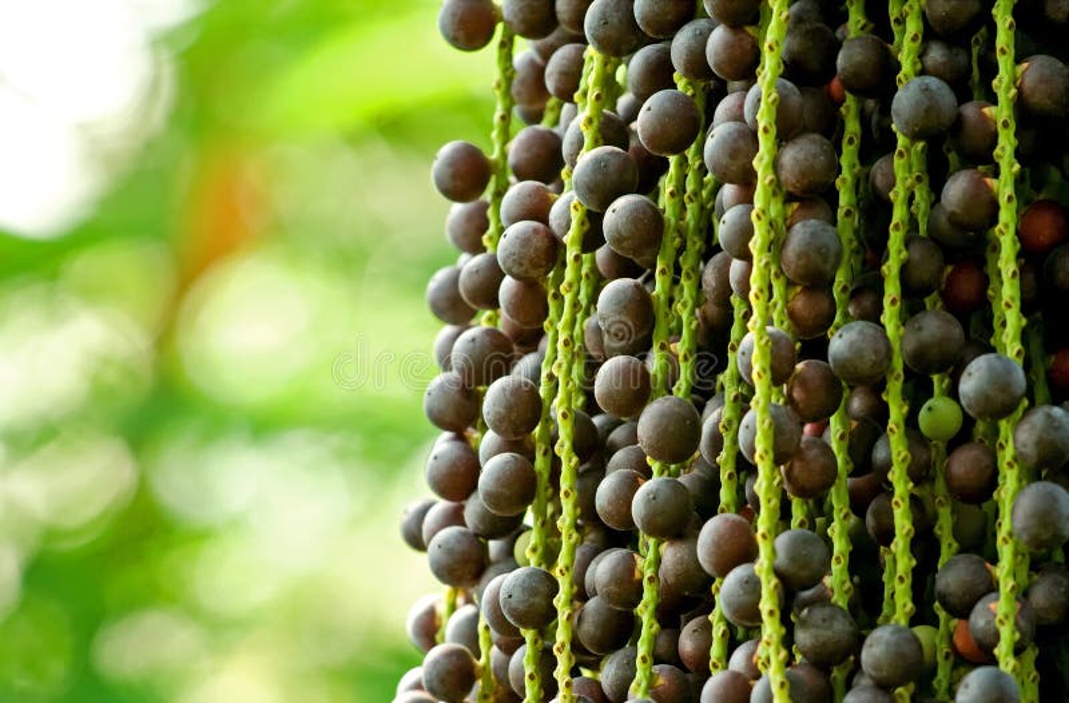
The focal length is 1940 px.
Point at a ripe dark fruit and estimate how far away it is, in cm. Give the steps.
Position in the image: (624, 316)
Endpoints: (624, 278), (624, 353)
Span in the image = 353 - 278 = 75 px
True span: about 1.6 cm
Distance = focal length * true span / span in the image = 1940 * 1.6 / 75 = 41.4 cm
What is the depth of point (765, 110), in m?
0.387
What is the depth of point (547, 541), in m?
0.425
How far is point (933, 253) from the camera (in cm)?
39.9
